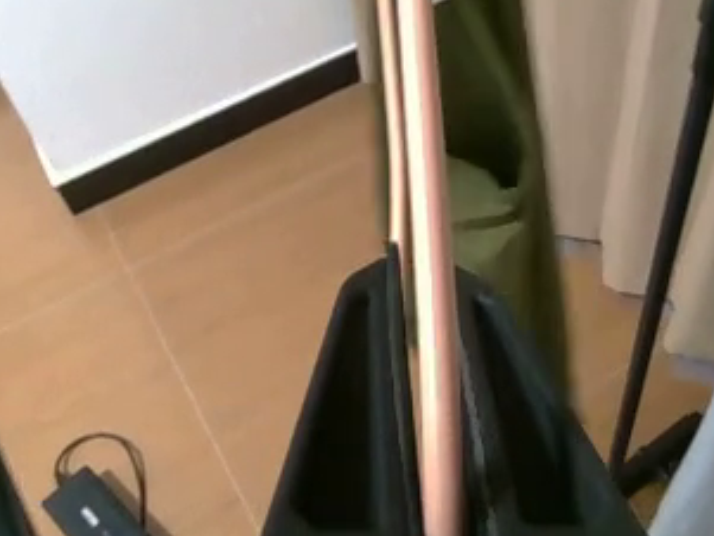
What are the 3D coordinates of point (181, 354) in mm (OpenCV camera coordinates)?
(-345, 173, 1507)

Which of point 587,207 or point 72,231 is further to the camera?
point 72,231

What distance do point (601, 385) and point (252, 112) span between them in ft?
3.705

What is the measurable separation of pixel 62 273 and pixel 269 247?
49.2 centimetres

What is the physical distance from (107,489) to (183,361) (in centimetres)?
29.8

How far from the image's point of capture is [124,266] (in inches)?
67.38

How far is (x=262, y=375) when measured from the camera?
4.678 feet

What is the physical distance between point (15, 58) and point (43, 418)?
2.472 feet

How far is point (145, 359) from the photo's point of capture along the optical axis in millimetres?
1519

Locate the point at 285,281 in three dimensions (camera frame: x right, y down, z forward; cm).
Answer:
(-14.3, 3.0, 157.0)

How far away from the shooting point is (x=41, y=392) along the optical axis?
1.523 meters

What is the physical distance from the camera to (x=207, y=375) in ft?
4.776

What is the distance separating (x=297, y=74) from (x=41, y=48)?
598 millimetres

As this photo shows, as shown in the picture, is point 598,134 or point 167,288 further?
point 167,288

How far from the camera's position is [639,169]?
1.067 metres

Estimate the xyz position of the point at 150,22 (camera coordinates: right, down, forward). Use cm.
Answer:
(-45.4, -54.0, 173.3)

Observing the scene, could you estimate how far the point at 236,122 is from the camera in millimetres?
1932

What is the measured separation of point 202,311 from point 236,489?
41.9 cm

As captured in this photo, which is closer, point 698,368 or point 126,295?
point 698,368

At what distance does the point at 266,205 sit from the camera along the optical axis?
5.677ft

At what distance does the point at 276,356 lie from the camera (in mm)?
1447
